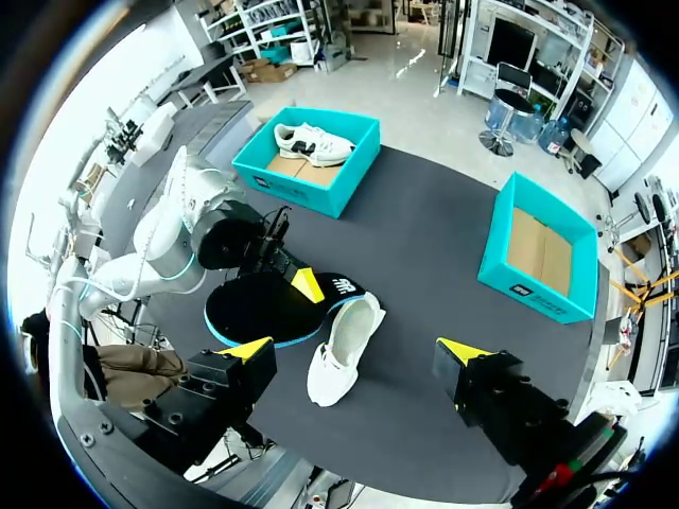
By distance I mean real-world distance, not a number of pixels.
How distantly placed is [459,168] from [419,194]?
1298 mm

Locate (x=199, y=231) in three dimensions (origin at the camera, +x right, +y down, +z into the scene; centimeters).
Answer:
(-16.6, -3.1, 19.3)

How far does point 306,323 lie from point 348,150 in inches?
23.27

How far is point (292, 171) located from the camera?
0.69 metres

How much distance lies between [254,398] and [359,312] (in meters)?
0.40

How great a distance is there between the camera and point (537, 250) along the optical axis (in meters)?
0.53

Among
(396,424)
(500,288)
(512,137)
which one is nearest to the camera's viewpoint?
(396,424)

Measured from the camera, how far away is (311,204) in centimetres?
60.3

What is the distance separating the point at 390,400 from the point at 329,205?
0.51 meters

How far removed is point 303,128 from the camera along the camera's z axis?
0.61 metres

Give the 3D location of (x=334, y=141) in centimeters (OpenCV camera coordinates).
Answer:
(-6.8, -37.4, 62.6)

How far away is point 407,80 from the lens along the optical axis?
207.4 centimetres

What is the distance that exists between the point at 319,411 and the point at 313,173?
0.70m

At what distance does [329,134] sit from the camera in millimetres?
626

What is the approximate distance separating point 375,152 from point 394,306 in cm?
47.5

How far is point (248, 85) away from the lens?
8.226 ft

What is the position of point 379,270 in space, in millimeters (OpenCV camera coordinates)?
(58, 25, 564)

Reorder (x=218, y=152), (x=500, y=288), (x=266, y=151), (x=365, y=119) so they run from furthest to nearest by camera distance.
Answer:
(x=218, y=152)
(x=266, y=151)
(x=365, y=119)
(x=500, y=288)

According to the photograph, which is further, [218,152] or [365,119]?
[218,152]

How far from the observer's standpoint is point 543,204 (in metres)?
0.48

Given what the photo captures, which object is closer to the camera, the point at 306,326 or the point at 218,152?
the point at 306,326

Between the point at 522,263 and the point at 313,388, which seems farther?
the point at 522,263

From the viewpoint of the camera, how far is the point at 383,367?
49.0 centimetres
